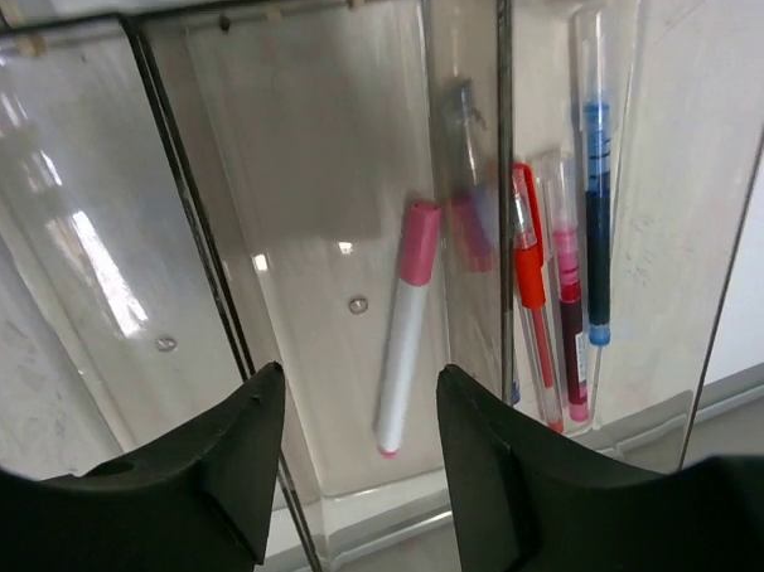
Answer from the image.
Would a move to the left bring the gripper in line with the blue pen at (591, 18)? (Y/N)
N.

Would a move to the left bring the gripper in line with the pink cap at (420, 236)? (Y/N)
N.

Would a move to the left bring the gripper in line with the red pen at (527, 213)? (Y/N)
N.

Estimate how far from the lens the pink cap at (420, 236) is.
19.3 centimeters.

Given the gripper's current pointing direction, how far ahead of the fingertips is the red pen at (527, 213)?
7.6 centimeters.

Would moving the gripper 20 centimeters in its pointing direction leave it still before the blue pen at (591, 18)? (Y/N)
N.

